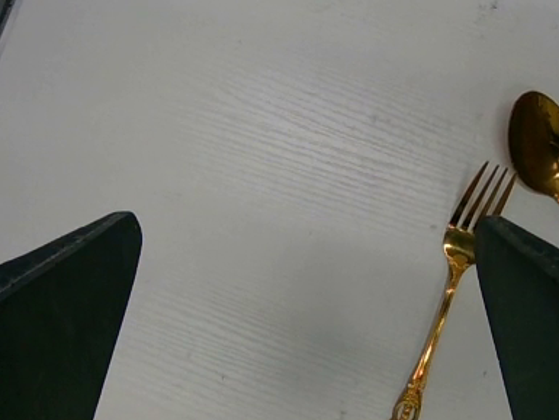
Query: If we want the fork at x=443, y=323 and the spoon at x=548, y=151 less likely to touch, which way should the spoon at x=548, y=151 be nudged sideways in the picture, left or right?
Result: Right
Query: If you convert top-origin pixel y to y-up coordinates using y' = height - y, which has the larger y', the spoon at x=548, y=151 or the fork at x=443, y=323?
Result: The spoon
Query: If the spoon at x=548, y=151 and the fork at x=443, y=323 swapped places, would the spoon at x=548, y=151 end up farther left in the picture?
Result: Yes
